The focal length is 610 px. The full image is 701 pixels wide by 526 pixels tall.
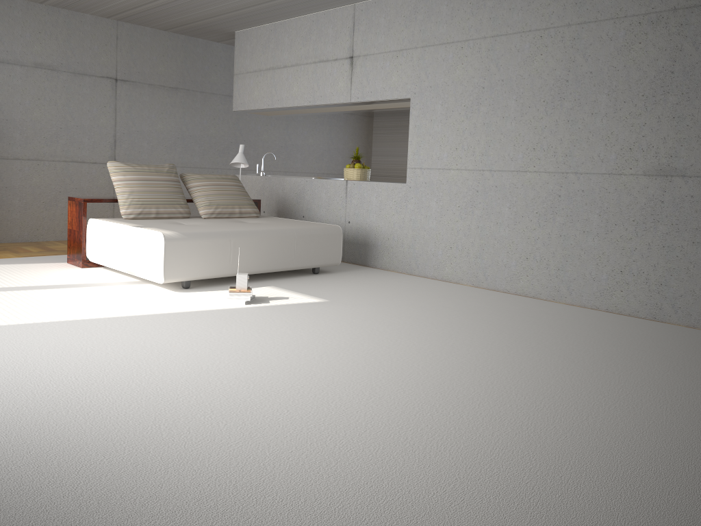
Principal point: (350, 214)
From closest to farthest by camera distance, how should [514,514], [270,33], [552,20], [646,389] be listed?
[514,514] < [646,389] < [552,20] < [270,33]

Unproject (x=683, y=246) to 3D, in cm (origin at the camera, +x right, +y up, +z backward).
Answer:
(264, -25, -480)

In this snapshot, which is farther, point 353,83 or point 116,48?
point 116,48

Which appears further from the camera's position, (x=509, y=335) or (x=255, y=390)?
(x=509, y=335)

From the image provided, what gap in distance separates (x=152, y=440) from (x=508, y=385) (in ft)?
5.96

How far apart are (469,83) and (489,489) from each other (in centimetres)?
472

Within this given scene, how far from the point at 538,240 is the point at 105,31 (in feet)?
21.7

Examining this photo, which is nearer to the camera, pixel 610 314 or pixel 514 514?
pixel 514 514

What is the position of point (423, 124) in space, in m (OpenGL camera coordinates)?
(0.80, 0.98, -6.60)

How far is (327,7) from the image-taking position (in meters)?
7.51

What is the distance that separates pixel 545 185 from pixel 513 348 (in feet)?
7.08

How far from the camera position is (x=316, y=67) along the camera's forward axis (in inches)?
307

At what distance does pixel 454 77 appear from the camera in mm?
6310

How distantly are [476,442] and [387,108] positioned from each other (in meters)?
5.81

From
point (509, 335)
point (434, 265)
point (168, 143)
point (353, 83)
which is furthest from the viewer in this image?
point (168, 143)

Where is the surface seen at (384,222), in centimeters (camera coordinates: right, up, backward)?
(39, -10, -702)

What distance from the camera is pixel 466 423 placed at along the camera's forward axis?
106 inches

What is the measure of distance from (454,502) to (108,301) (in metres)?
3.55

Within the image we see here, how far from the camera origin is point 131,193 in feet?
20.7

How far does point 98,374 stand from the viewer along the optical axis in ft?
10.1

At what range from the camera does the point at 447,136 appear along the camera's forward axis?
638cm

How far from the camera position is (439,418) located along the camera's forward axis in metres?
2.73

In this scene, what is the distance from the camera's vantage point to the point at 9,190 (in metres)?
7.87
